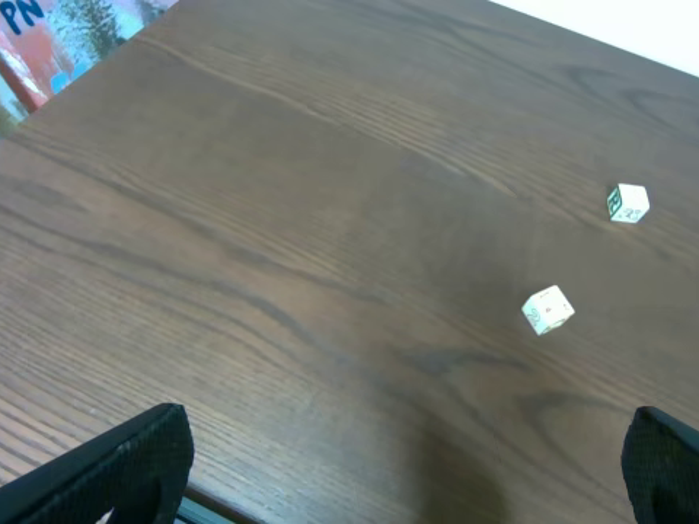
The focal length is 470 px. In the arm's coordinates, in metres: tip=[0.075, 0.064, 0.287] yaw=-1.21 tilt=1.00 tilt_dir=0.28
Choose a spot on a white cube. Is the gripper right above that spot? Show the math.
White cube: pixel (548, 310)
Going straight down, the gripper lands at: (352, 511)
Error right in the image ≈ 0.164 m
Error up in the image ≈ 0.163 m
Image right, in the arm's axes = (cos(yaw), sin(yaw)) = (cos(-1.21), sin(-1.21)) = (0.353, -0.936)
Image up, in the arm's axes = (-sin(yaw), cos(yaw)) = (0.936, 0.353)
Move = error right · image right + error up · image up = 0.164 · (0.353, -0.936) + 0.163 · (0.936, 0.353) = (0.210, -0.096) m
Target = tip + move = (0.075, 0.064) + (0.210, -0.096) = (0.285, -0.032) m
Length of the move = √(0.210² + (-0.096)²) = 0.231 m
Lined up (within 0.02 m)? 0.231 ≥ 0.02, so no
